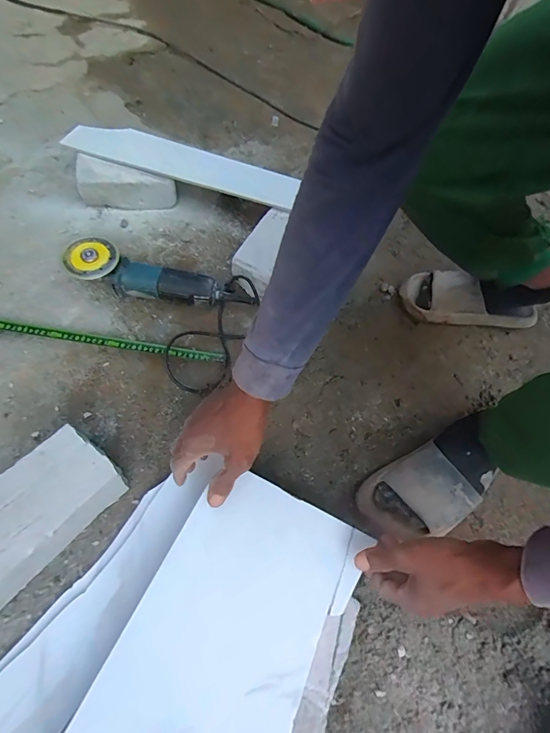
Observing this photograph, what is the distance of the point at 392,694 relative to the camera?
0.47 m

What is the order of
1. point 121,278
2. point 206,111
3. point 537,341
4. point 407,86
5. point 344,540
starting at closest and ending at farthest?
point 407,86 → point 344,540 → point 121,278 → point 537,341 → point 206,111

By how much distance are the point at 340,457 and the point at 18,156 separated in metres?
1.03

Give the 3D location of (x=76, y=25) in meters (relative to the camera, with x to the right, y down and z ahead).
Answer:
(-0.763, -1.311, 1.457)

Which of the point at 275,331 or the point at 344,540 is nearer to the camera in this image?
the point at 275,331

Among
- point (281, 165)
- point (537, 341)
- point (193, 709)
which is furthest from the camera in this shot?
point (281, 165)

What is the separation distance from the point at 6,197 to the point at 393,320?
2.947 feet

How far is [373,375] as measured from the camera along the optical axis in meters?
0.69

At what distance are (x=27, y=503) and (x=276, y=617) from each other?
1.105 ft

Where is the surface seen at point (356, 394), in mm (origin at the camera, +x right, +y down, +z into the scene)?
(145, 50, 672)

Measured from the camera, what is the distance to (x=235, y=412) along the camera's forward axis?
42.3cm

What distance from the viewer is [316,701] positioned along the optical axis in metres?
0.41

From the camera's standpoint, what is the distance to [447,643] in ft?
1.63

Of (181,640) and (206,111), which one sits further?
(206,111)

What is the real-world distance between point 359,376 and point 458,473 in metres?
0.23

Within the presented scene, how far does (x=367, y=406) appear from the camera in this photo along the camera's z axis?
0.66 meters

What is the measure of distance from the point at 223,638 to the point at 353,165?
0.49 m

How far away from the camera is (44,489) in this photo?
1.600ft

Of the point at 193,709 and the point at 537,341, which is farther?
the point at 537,341

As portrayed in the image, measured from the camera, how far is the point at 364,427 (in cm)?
64.6

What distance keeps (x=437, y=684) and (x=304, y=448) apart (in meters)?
0.34

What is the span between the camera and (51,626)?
468mm

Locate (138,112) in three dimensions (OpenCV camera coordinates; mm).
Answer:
(-394, -731, 1093)
